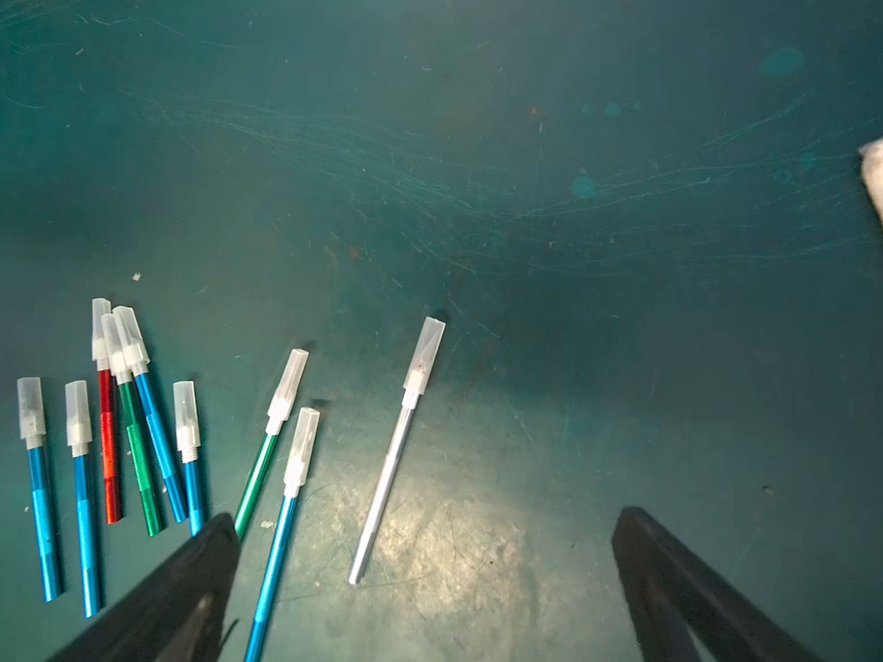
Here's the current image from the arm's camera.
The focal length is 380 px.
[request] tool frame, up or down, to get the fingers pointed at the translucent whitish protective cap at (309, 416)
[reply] down
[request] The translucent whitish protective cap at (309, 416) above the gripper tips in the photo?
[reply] yes
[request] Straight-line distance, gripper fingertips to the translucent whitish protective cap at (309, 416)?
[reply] approx. 15.0 cm
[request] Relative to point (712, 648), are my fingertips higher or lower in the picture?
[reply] higher
